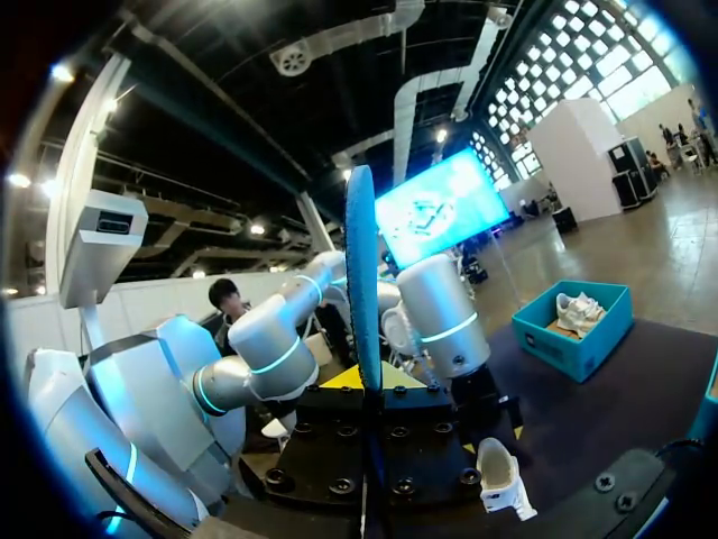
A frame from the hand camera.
closer to camera (the surface at 535,252 vs the surface at 470,194): the surface at 470,194
which nearer the surface at 532,380 vs the surface at 319,343: the surface at 532,380
camera depth of the surface at 329,373: 13.2 ft
the surface at 261,281 z-depth: 15.7 ft
distance from camera to the surface at 482,119: 19.1 ft
est. distance the surface at 470,194 to the surface at 319,343: 12.6 ft
estimated 3D distance, the surface at 482,119 to the surface at 532,380: 26.5 ft
